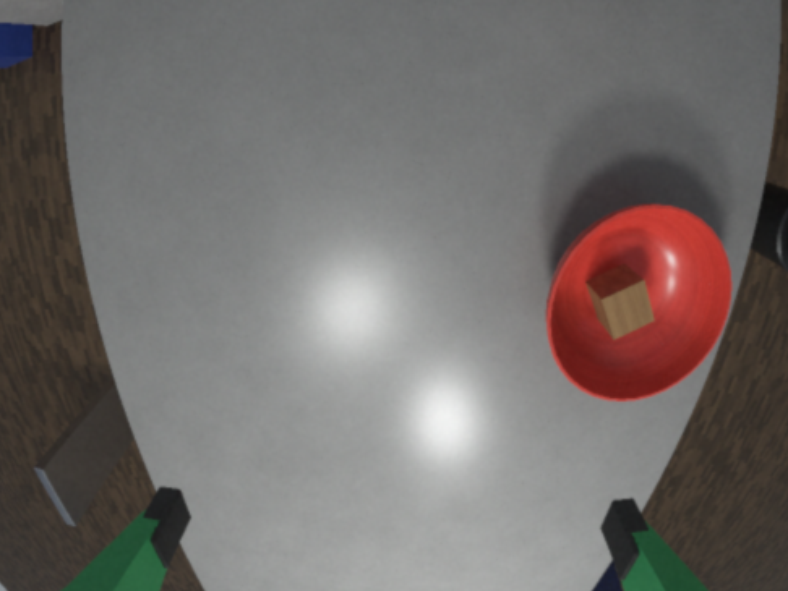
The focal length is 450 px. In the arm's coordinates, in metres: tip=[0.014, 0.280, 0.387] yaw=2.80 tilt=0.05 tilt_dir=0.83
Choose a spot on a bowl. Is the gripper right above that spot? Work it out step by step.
Bowl: at (675, 290)
Spot straight below the gripper: (410, 215)
Error right in the picture ≈ 0.269 m
Error up in the picture ≈ -0.051 m
Picture right, in the arm's axes = (cos(yaw), sin(yaw)) = (cos(2.80), sin(2.80)) = (-0.942, 0.335)
Picture up, in the arm's axes = (-sin(yaw), cos(yaw)) = (-0.335, -0.942)
Move = error right * picture right + error up * picture up = 0.269 * (-0.942, 0.335) + (-0.051) * (-0.335, -0.942) = (-0.236, 0.138) m
Target = tip + move = (0.014, 0.280) + (-0.236, 0.138) = (-0.222, 0.418) m
Distance to move = sqrt((-0.236)^2 + 0.138^2) = 0.273 m
Lined up (within 0.02 m)? 0.273 >= 0.02, so no
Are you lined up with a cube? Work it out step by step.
Cube: at (620, 300)
Spot straight below the gripper: (410, 215)
Error right in the picture ≈ 0.187 m
Error up in the picture ≈ -0.051 m
Picture right, in the arm's axes = (cos(yaw), sin(yaw)) = (cos(2.80), sin(2.80)) = (-0.942, 0.335)
Picture up, in the arm's axes = (-sin(yaw), cos(yaw)) = (-0.335, -0.942)
Move = error right * picture right + error up * picture up = 0.187 * (-0.942, 0.335) + (-0.051) * (-0.335, -0.942) = (-0.159, 0.111) m
Target = tip + move = (0.014, 0.280) + (-0.159, 0.111) = (-0.145, 0.391) m
Distance to move = sqrt((-0.159)^2 + 0.111^2) = 0.194 m
Lined up (within 0.02 m)? 0.194 >= 0.02, so no
